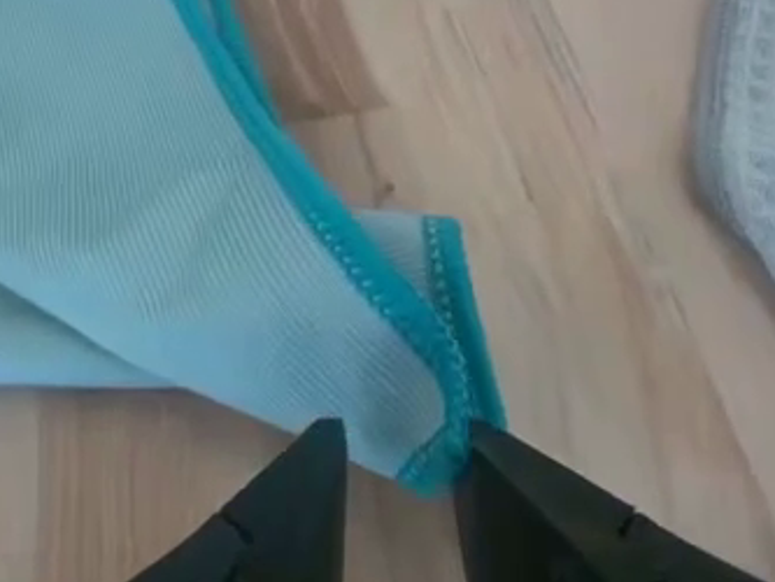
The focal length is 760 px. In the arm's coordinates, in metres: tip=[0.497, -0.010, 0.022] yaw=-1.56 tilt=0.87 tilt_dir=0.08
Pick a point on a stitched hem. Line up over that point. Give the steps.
Stitched hem: pixel (448, 336)
Spot straight below the gripper: (398, 468)
Error right in the picture ≈ 0.008 m
Error up in the picture ≈ 0.018 m
Picture right, in the arm's axes = (cos(yaw), sin(yaw)) = (cos(-1.56), sin(-1.56)) = (0.011, -1.000)
Picture up, in the arm's axes = (-sin(yaw), cos(yaw)) = (1.000, 0.011)
Move = error right × picture right + error up × picture up = 0.008 × (0.011, -1.000) + 0.018 × (1.000, 0.011) = (0.018, -0.008) m
Target = tip + move = (0.497, -0.010) + (0.018, -0.008) = (0.515, -0.018) m
Distance to move = √(0.018² + (-0.008)²) = 0.01970 m
Lined up already (within 0.02 m)? 0.01970 < 0.02, so yes
